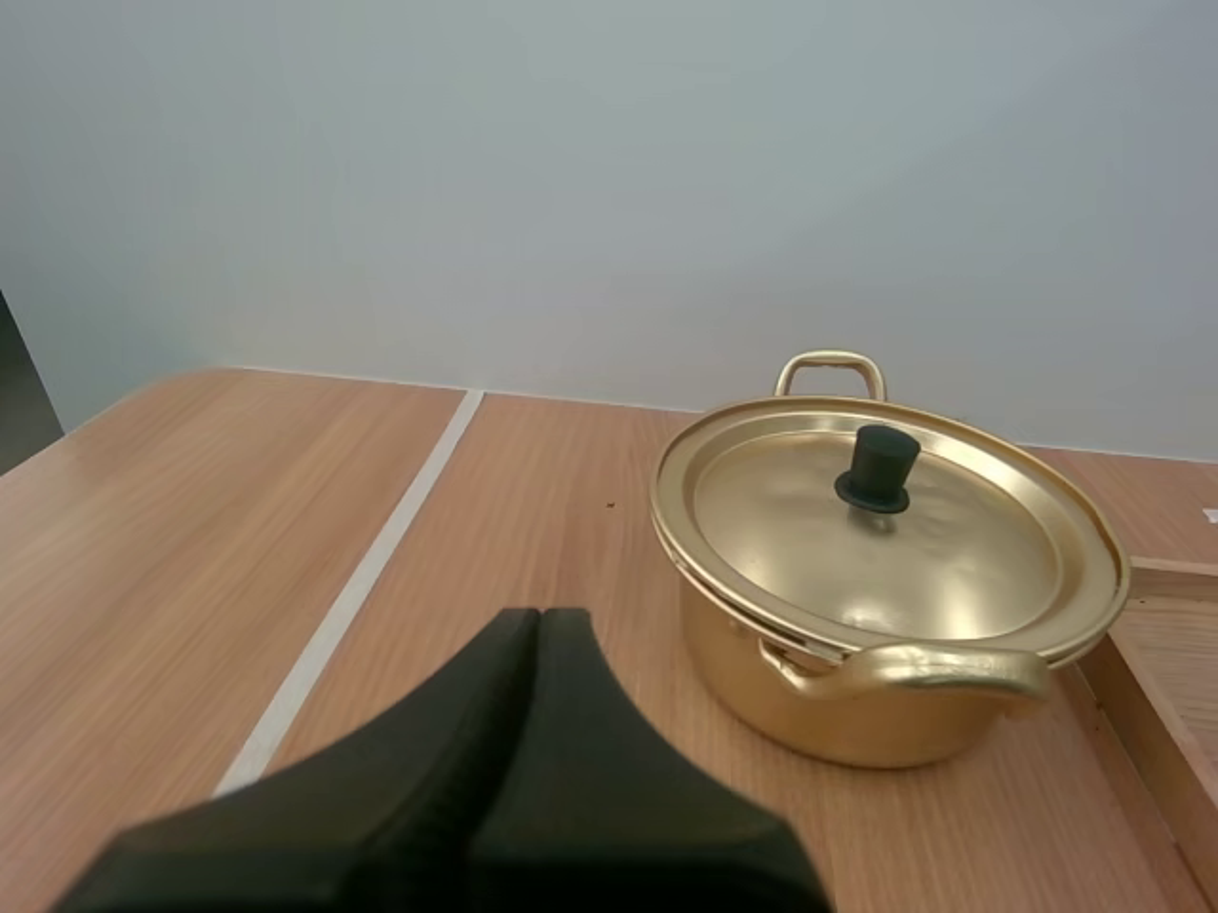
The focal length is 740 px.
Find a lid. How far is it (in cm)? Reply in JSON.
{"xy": [861, 524], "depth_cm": 26.3}
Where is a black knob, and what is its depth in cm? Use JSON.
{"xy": [885, 451], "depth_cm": 26.1}
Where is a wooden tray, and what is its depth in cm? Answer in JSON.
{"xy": [1152, 674], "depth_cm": 27.7}
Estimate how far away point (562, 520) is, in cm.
38.3
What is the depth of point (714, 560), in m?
0.25
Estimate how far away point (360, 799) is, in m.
0.06
